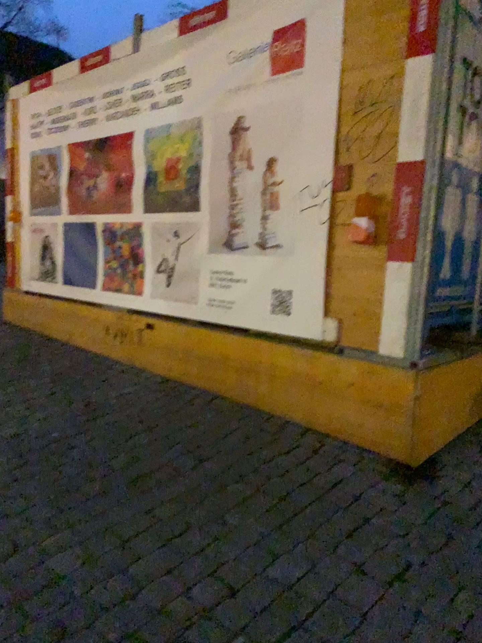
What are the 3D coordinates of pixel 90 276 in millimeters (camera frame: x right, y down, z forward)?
(-1376, -351, 4902)

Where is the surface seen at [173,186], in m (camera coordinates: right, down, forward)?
(-0.50, -0.96, 3.97)

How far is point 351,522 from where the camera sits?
225cm

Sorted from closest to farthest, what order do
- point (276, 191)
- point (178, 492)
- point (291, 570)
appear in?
1. point (291, 570)
2. point (178, 492)
3. point (276, 191)

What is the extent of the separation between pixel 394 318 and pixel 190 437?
1302 mm

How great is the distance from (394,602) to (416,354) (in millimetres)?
1266

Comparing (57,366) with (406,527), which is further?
(57,366)

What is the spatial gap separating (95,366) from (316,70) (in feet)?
9.18

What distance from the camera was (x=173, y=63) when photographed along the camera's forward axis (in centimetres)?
390

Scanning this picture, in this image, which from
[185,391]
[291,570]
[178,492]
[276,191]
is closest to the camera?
[291,570]

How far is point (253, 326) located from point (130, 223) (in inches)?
60.8

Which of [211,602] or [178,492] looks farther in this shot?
[178,492]

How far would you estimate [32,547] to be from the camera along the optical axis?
6.63ft

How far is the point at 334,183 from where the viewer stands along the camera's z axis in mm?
3018

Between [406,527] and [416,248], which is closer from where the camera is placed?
[406,527]

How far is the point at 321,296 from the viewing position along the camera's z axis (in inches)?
123

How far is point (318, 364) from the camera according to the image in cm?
309

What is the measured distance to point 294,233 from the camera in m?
3.23

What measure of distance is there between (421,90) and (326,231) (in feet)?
2.84

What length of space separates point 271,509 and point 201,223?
83.5 inches

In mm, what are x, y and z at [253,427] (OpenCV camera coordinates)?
(81, 673, 3189)

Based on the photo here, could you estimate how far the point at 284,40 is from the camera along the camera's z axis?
10.4 feet

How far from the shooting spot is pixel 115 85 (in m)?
4.43
